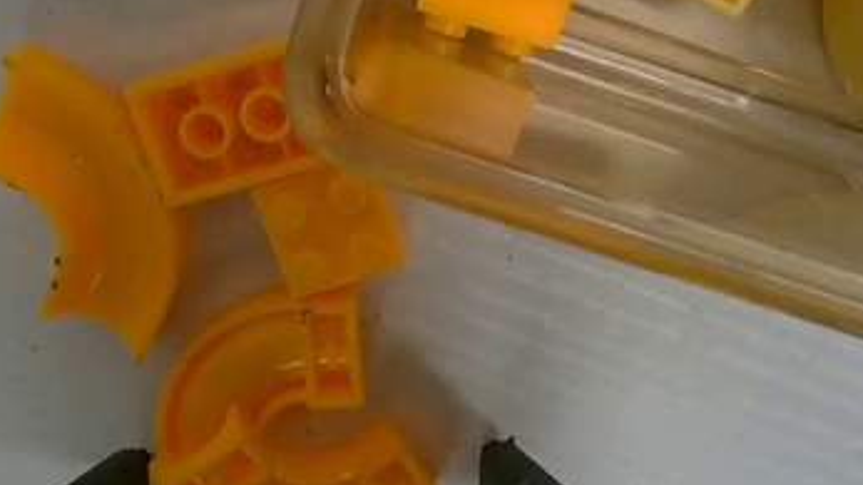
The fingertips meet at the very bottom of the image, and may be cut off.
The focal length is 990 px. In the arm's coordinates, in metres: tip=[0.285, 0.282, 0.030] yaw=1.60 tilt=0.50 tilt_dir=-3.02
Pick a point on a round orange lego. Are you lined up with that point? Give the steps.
Round orange lego: pixel (284, 483)
Going straight down, the gripper lands at: (316, 467)
Gap right in the image ≈ -0.005 m
Gap up in the image ≈ 0.001 m
Image right, in the arm's axes = (cos(yaw), sin(yaw)) = (cos(1.60), sin(1.60)) = (-0.029, 1.000)
Image up, in the arm's axes = (-sin(yaw), cos(yaw)) = (-1.000, -0.029)
Move = gap right × image right + gap up × image up = -0.005 × (-0.029, 1.000) + 0.001 × (-1.000, -0.029) = (-0.001, -0.005) m
Target = tip + move = (0.285, 0.282) + (-0.001, -0.005) = (0.284, 0.277) m
Distance to move = √((-0.001)² + (-0.005)²) = 0.005 m
Lined up (within 0.02 m)? 0.005 < 0.02, so yes
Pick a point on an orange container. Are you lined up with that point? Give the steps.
Orange container: pixel (371, 85)
Going straight down, the gripper lands at: (316, 467)
Gap right in the image ≈ 0.011 m
Gap up in the image ≈ 0.064 m
Image right, in the arm's axes = (cos(yaw), sin(yaw)) = (cos(1.60), sin(1.60)) = (-0.029, 1.000)
Image up, in the arm's axes = (-sin(yaw), cos(yaw)) = (-1.000, -0.029)
Move = gap right × image right + gap up × image up = 0.011 × (-0.029, 1.000) + 0.064 × (-1.000, -0.029) = (-0.064, 0.009) m
Target = tip + move = (0.285, 0.282) + (-0.064, 0.009) = (0.221, 0.291) m
Distance to move = √((-0.064)² + 0.009²) = 0.065 m
Lined up (within 0.02 m)? 0.065 ≥ 0.02, so no
